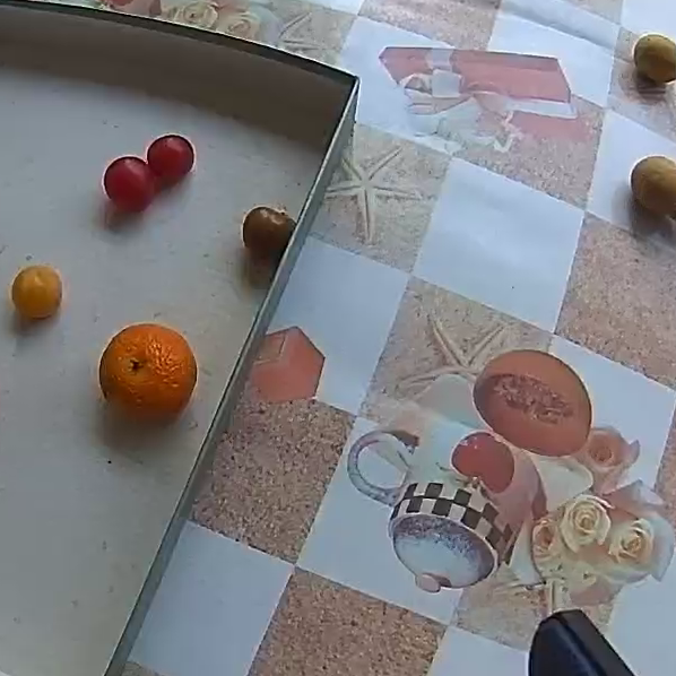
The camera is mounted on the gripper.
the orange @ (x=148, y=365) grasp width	3.6 cm
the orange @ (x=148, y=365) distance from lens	25.0 cm
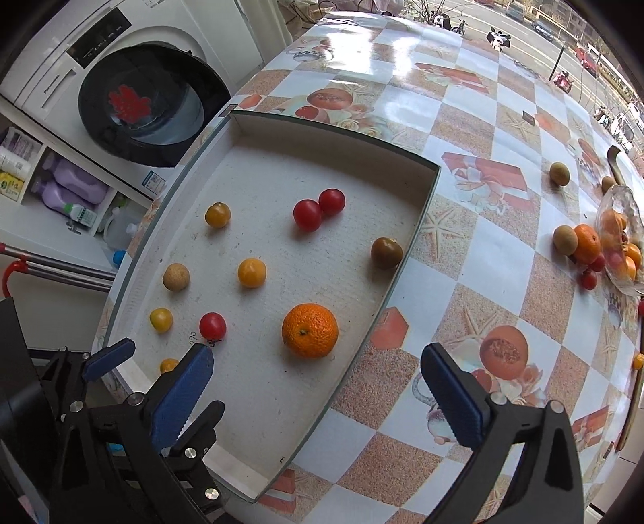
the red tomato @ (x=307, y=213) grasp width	2.1 cm
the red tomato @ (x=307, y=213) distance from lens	17.4 cm
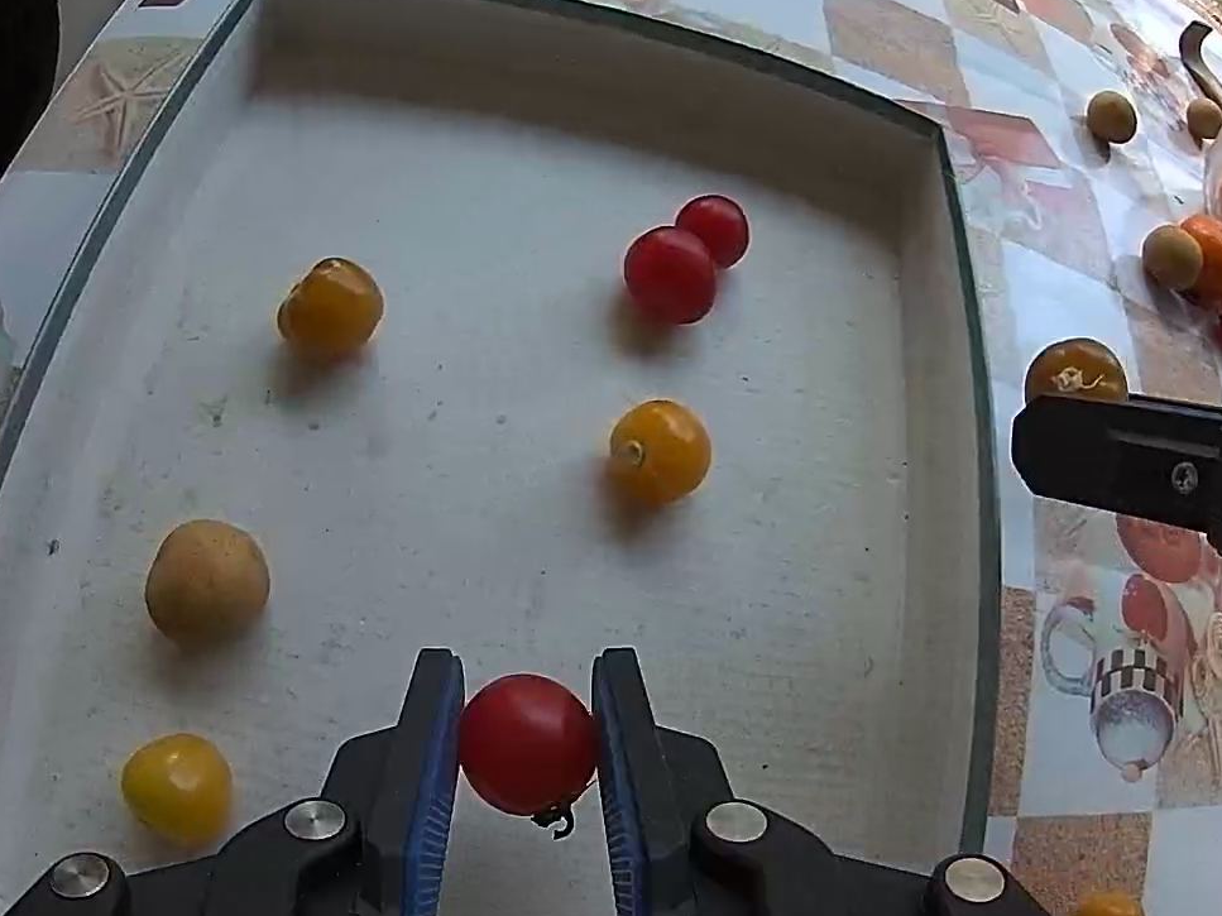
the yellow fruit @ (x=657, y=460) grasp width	2.2 cm
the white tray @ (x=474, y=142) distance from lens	20.6 cm
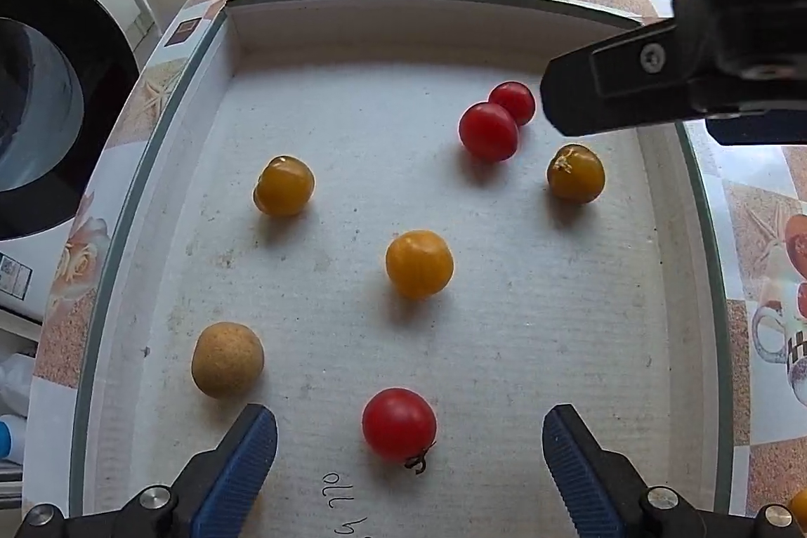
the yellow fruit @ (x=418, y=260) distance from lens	13.7 cm
